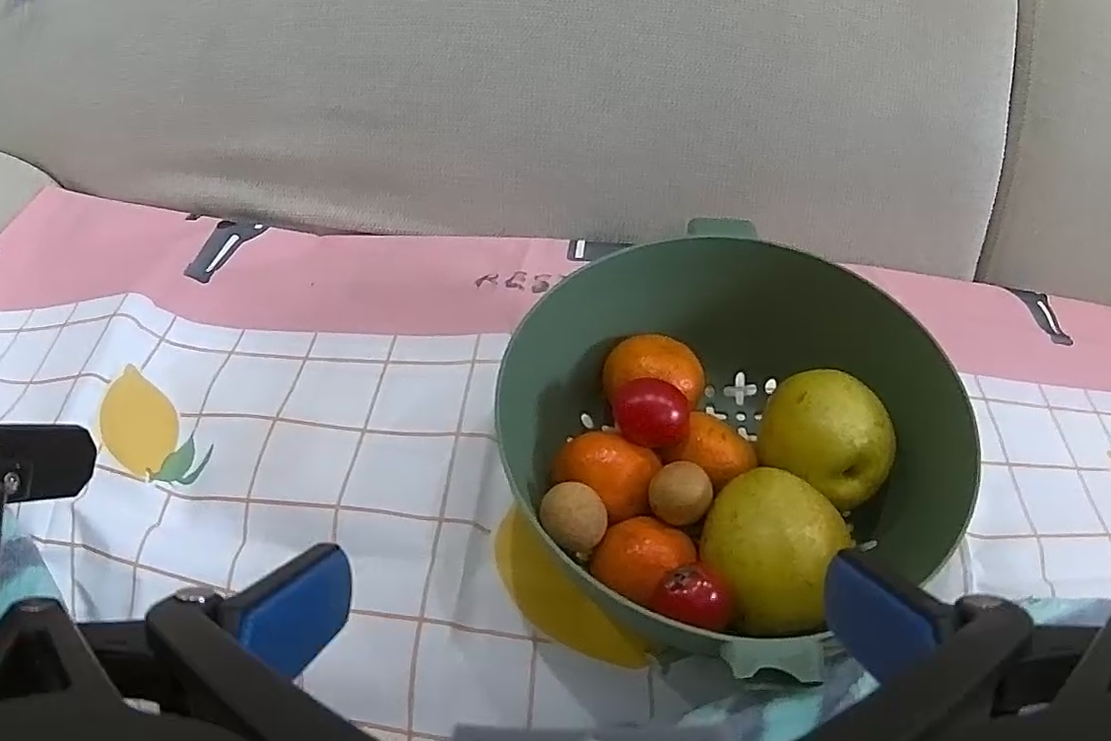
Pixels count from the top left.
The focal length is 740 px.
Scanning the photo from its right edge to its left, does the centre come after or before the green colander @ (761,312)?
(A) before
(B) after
B

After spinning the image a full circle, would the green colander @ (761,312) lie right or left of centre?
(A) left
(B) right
B

